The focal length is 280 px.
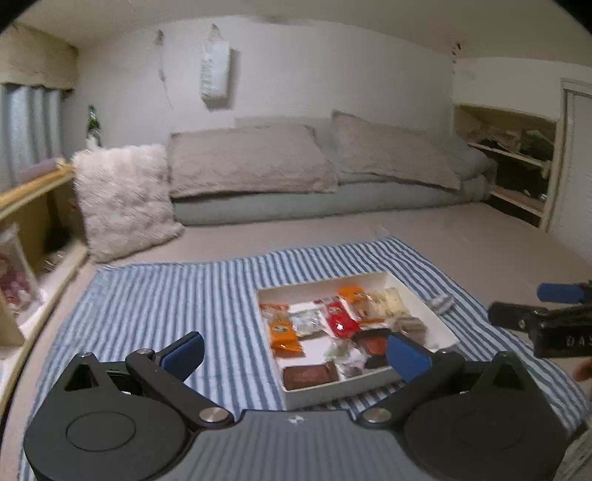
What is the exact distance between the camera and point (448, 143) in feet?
4.822

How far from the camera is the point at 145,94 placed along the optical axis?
3.326 feet

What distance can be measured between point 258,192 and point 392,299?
73.6 cm

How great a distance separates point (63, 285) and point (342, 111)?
1518mm

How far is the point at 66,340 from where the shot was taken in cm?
40.9

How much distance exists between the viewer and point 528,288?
64.7cm

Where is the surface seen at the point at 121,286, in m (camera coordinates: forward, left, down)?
(0.600, 0.443, 0.042)

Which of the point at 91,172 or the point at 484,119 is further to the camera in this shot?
the point at 484,119

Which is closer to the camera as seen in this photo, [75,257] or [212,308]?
[212,308]

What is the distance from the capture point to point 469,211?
4.244 ft

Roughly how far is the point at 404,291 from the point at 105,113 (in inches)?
60.64

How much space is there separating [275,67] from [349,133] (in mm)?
529

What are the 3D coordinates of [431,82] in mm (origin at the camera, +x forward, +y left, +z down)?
(1333, -898, -1238)

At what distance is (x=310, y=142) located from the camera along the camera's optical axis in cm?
121.6

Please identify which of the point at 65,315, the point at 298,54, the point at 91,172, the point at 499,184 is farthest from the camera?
the point at 499,184

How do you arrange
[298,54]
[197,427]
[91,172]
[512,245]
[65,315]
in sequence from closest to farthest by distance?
1. [197,427]
2. [65,315]
3. [91,172]
4. [512,245]
5. [298,54]

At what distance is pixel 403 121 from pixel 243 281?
4.804ft

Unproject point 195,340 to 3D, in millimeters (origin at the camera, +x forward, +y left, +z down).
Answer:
(127, 50, 35)

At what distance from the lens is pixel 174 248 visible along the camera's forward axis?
2.871ft

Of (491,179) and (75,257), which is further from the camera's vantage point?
(491,179)

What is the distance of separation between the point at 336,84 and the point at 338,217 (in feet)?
2.628

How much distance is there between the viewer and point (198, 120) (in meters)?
1.177

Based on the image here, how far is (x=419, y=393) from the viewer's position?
0.068 metres
